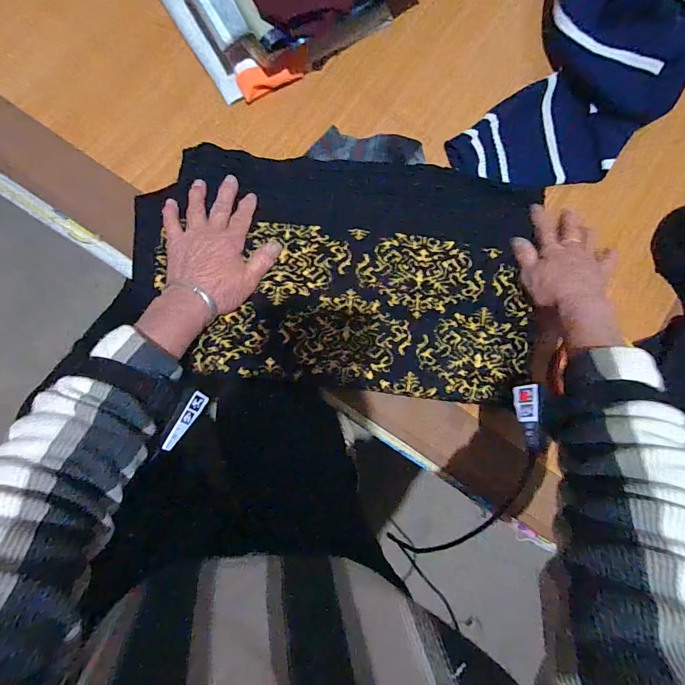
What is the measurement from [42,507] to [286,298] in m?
0.27

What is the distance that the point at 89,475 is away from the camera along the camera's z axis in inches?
10.24

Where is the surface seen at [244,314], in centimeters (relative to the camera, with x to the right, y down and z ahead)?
(-10.8, -3.2, 40.3)

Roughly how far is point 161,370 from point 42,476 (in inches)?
4.46

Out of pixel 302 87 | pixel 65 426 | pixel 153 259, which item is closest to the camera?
pixel 65 426

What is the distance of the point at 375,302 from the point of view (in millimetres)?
418

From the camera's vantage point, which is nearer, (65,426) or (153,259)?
(65,426)

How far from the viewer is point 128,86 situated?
442 mm

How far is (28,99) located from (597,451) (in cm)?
67.4

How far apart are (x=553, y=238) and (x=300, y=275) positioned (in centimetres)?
31.6

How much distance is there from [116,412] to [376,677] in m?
0.25

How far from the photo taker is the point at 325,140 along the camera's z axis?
1.474 ft

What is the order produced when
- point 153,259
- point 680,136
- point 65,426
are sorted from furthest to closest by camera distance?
point 680,136, point 153,259, point 65,426

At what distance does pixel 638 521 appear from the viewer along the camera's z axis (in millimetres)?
225

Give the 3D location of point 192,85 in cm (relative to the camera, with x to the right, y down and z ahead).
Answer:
(-18.8, -32.3, 45.5)

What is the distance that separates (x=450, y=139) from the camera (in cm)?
47.8

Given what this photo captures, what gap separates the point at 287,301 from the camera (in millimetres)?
405

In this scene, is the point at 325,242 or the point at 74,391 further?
the point at 325,242

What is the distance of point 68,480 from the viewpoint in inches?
9.76

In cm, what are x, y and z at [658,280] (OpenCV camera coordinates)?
(42.9, -8.4, 49.2)

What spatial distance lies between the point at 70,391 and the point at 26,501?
80 mm

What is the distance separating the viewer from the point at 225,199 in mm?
419
